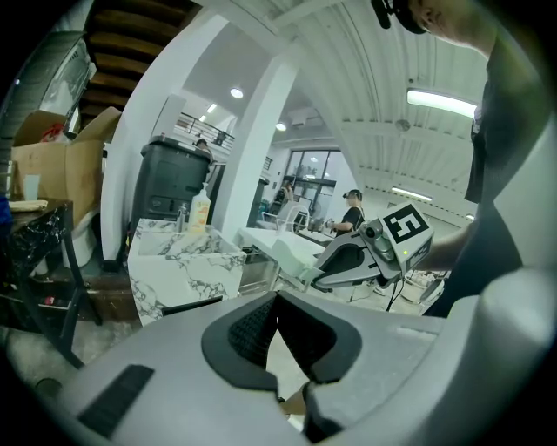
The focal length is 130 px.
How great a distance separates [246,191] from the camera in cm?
99.6

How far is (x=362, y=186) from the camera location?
4477 millimetres

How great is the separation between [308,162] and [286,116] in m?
2.595

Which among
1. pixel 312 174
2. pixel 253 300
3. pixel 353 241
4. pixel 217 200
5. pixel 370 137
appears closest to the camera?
pixel 253 300

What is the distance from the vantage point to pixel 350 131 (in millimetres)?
1963

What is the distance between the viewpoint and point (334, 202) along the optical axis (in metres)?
5.478

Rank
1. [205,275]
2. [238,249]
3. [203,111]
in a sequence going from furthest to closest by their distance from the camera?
[203,111], [238,249], [205,275]

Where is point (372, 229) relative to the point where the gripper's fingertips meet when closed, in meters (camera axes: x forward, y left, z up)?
(0.071, -0.140, 0.043)

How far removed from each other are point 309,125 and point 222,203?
6.482 meters

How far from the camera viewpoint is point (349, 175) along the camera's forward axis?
512.8 centimetres

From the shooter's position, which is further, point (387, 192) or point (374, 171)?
point (387, 192)

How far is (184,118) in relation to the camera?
148.08 inches

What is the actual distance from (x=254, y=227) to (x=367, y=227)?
5.459 ft

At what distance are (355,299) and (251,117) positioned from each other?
2981 millimetres

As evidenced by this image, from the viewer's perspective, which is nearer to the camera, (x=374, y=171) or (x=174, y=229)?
(x=174, y=229)

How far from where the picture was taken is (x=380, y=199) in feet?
14.151

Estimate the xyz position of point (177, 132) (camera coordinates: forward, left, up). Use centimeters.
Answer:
(374.3, 391.3, 350.4)

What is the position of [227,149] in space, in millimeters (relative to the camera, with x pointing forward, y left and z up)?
(5244, 2270, 3317)

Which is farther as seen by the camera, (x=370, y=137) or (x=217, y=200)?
(x=370, y=137)

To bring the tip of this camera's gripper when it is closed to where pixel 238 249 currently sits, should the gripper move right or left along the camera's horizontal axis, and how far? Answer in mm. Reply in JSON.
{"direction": "left", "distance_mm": 200}

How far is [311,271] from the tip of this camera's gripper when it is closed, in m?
0.095

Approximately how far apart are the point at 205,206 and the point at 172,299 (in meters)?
0.510

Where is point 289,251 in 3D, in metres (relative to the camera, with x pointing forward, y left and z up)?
(0.199, -0.017, -0.043)

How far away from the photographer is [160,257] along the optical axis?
0.332 m

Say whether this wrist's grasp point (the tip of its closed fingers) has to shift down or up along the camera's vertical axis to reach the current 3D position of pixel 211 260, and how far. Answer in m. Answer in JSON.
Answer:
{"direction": "down", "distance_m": 0.092}

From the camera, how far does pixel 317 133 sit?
213.87 inches

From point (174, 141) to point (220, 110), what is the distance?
568.5 cm
